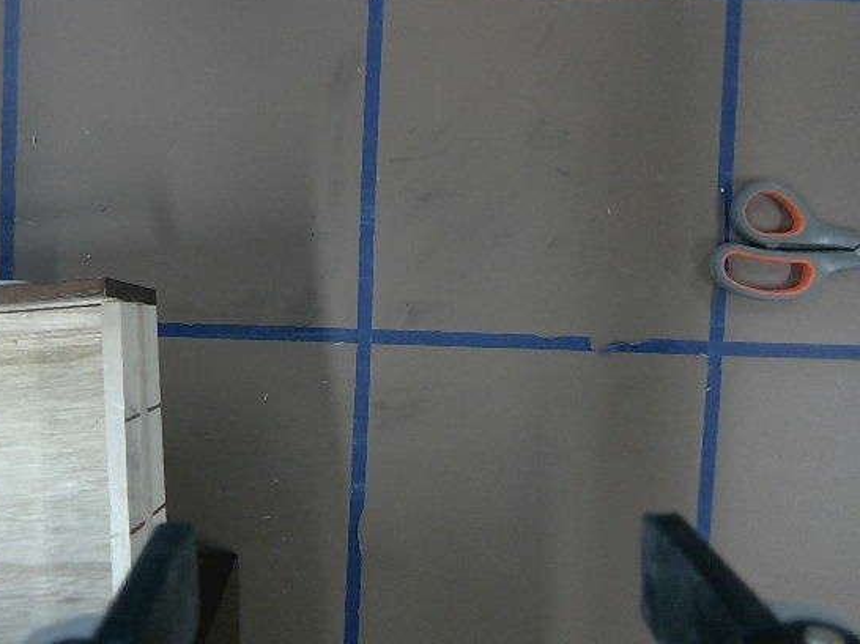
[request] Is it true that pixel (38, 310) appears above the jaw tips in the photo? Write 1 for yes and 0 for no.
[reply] 1
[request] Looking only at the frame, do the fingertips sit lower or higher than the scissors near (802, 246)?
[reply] lower
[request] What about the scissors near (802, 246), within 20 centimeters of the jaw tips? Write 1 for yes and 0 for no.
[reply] 0
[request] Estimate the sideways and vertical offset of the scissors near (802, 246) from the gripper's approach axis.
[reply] right: 28.4 centimeters / up: 3.8 centimeters
